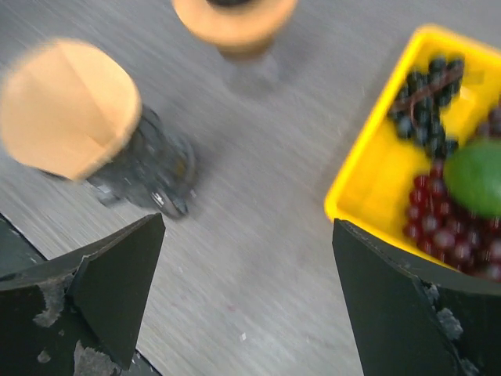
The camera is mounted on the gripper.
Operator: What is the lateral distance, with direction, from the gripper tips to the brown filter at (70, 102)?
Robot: left 138 millimeters
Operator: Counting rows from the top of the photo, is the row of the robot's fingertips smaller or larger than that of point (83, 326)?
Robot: smaller
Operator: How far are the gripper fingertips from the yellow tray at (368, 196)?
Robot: 268 millimeters
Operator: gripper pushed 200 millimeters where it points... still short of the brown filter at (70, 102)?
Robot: no
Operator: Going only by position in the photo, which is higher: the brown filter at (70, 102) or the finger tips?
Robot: the brown filter at (70, 102)
